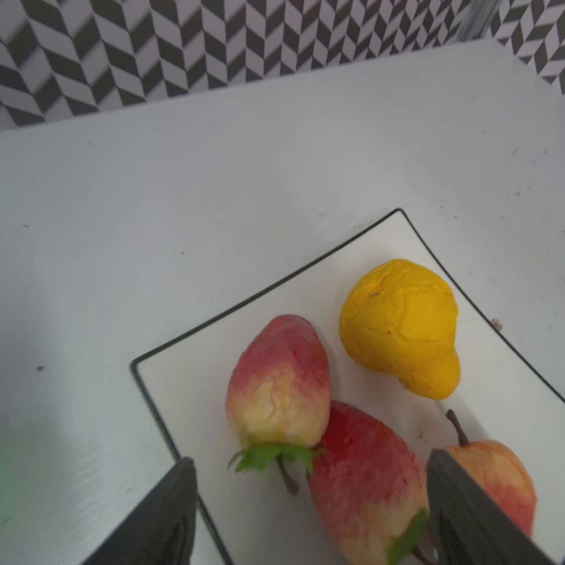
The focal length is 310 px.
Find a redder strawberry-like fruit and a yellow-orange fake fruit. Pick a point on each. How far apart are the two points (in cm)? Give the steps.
Redder strawberry-like fruit: at (280, 389), depth ≈ 14.5 cm
Yellow-orange fake fruit: at (399, 310), depth ≈ 16.4 cm
Offset across the image ≈ 6.9 cm
Depth offset = 16.4 - 14.5 = 1.9 cm
Distance = √(offset across the image² + depth offset²) = √(6.9² + 1.9²) = 7.2 cm
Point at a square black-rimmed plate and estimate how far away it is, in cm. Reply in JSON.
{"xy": [264, 526], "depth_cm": 16.3}
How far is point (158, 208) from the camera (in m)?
0.245
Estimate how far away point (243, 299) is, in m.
0.221
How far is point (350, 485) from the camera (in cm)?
13.7
